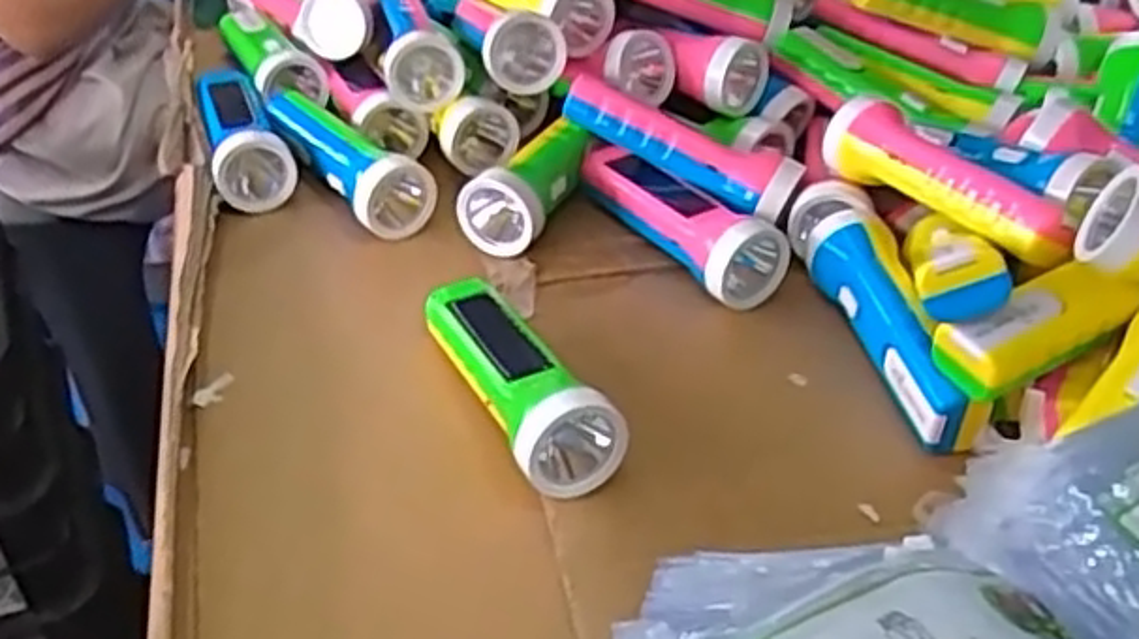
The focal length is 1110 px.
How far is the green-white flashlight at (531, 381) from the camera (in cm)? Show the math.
Opposite edges: (433, 289), (605, 482)
Real size ≈ 13.8 cm
Size in pixels = √((605 - 433)² + (482 - 289)²) = 259 px
Distance = focal length × real size / size in pixels = 1110 × 13.8 / 259 = 59.1 cm
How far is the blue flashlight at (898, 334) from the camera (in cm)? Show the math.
Opposite edges: (804, 188), (973, 444)
Real size ≈ 17.5 cm
Size in pixels = √((973 - 804)² + (444 - 188)²) = 307 px
Distance = focal length × real size / size in pixels = 1110 × 17.5 / 307 = 63.3 cm
